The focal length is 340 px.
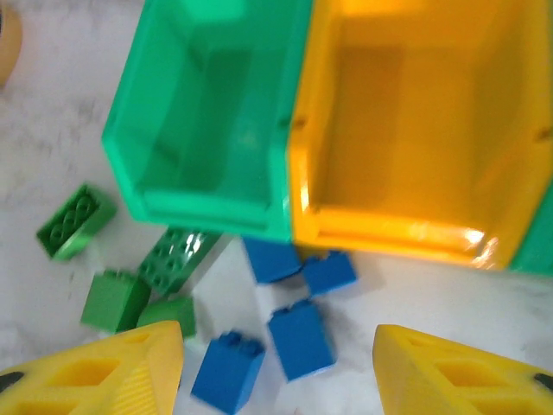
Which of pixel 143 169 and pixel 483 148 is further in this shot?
pixel 143 169

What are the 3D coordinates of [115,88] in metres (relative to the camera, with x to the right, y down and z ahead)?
(-0.157, -0.119, 0.329)

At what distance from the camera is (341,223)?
19.8 centimetres

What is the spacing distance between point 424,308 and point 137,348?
20.0 cm

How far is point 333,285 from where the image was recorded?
8.33 inches

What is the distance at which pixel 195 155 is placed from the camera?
285 millimetres

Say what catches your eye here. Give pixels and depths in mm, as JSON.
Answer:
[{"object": "orange bin", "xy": [415, 121], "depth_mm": 246}]

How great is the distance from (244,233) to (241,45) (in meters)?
0.172

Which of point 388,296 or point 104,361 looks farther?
point 388,296

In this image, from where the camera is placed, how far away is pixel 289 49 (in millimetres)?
195

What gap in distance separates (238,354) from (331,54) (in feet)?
0.645

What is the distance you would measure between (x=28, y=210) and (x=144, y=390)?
332mm

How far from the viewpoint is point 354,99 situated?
261 millimetres

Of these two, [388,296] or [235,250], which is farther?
[235,250]

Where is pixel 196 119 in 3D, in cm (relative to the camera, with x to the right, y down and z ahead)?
(-6.9, -7.8, 29.2)

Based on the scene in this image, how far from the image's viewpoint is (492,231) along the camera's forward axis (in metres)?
0.175

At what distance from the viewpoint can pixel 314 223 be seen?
0.202 m

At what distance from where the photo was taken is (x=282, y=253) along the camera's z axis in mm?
222
